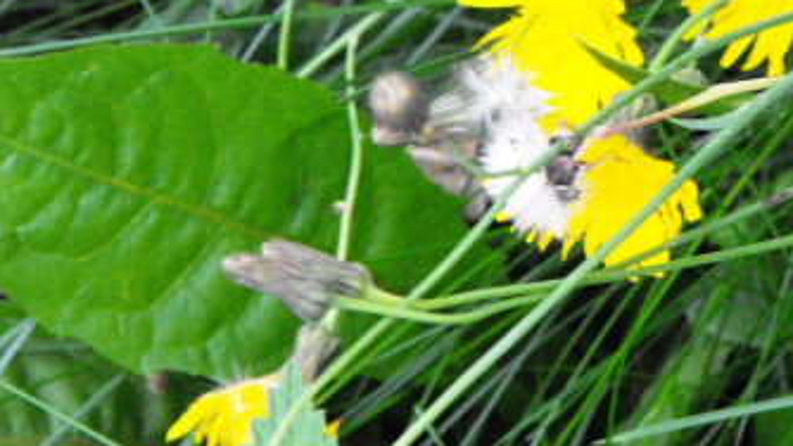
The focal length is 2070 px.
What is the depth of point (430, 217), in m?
0.338
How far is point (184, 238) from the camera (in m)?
0.324
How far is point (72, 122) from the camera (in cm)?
31.5
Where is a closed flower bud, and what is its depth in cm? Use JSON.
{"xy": [297, 276], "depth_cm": 25.0}
